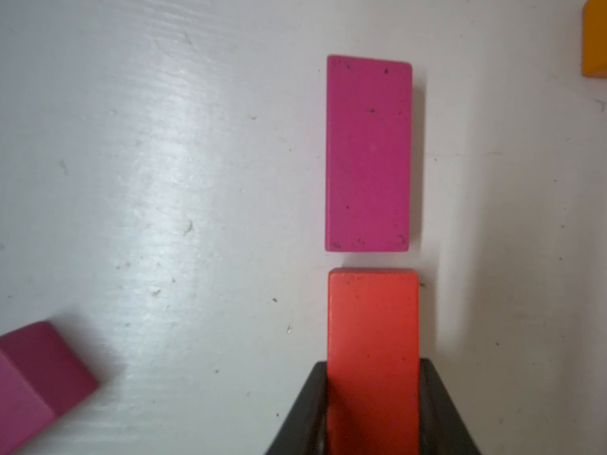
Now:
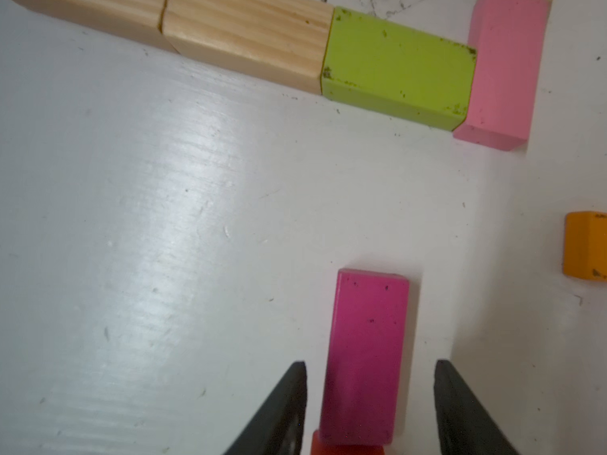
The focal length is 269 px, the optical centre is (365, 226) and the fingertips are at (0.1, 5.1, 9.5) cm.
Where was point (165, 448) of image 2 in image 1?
[155, 291]
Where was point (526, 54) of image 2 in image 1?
out of view
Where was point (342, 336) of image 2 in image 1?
[339, 129]
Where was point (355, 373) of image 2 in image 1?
[360, 172]
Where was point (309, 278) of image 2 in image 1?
[295, 87]
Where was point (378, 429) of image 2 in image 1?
[392, 234]
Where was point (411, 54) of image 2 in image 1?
out of view
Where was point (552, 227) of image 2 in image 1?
[569, 20]
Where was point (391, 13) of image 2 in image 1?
out of view
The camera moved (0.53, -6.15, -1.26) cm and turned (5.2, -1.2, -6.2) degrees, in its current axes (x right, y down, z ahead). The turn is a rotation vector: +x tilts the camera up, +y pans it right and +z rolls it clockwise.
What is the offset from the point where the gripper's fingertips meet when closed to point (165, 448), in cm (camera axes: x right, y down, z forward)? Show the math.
Same point in image 1: (155, 291)
Lens distortion: small
Corrected for the turn = (155, 291) rotated by (-5.2, 1.2, 6.2) degrees = (152, 293)
Parallax in y = 293 - 448 = -155 px
Pixels from centre = 293 - 226 = 67 px
Depth = (focal length × move down - pixels from centre × move ahead) / parallax = (269 × (-6.15) - 67 × (-1.26)) / (-155) = (-1654.35 - (-84.42)) / (-155) = -1569.93 / (-155) = 10.1 cm
Right of the camera ≈ -7.5 cm
Down from the camera ≈ 7.8 cm
Offset = (right, down, depth) - fingertips = (-7.5, 7.8, 10.1) - (0.1, 5.1, 9.5) = (-7.6, 2.7, 0.6) cm
Is that point where the fingertips would close? no
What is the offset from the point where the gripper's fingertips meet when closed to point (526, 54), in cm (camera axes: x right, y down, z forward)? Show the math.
Same point in image 1: out of view, so can't triangulate
Estimated depth ≈ 11.9 cm
Right of the camera ≈ 7.1 cm
Down from the camera ≈ -7.1 cm
Offset = (right, down, depth) - fingertips = (7.1, -7.1, 11.9) - (0.1, 5.1, 9.5) = (7.0, -12.2, 2.4) cm
Is that point where the fingertips would close? no
